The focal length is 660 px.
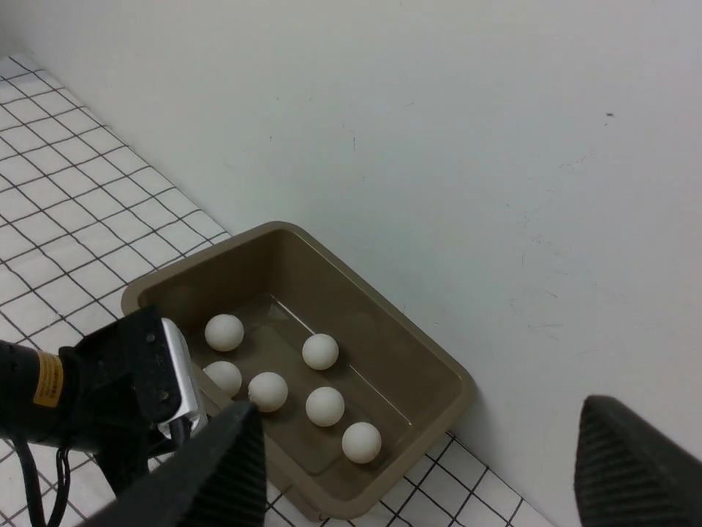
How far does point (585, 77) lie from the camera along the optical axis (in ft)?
1.620

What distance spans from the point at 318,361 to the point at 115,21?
488 mm

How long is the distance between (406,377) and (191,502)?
2.111ft

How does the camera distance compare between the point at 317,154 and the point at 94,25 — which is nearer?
the point at 317,154

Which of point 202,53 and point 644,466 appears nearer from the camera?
point 644,466

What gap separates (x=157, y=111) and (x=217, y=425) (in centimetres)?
81.5

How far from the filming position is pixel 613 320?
21.92 inches

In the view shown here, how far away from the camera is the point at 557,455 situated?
65.3cm

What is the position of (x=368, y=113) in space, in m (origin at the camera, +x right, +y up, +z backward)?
(0.017, 0.144, -0.644)

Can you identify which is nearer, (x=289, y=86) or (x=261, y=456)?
(x=261, y=456)

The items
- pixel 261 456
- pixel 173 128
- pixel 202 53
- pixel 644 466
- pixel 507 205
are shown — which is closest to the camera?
pixel 644 466

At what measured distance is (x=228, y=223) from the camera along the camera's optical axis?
854 millimetres

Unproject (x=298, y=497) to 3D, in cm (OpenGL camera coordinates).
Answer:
(-4.7, -21.2, -60.5)

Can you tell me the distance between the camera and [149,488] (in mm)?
88

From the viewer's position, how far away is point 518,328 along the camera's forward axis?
2.049 ft

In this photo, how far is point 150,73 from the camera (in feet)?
2.753

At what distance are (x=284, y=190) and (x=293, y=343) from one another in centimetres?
17.4

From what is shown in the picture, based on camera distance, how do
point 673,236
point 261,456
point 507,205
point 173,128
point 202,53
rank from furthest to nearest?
point 173,128, point 202,53, point 507,205, point 673,236, point 261,456

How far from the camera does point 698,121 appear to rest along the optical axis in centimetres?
45.3

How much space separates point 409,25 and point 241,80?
0.772ft

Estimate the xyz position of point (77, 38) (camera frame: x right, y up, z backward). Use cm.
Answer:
(-35.5, 29.4, -90.8)

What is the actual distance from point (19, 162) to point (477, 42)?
0.586 m

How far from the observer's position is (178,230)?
0.838 metres
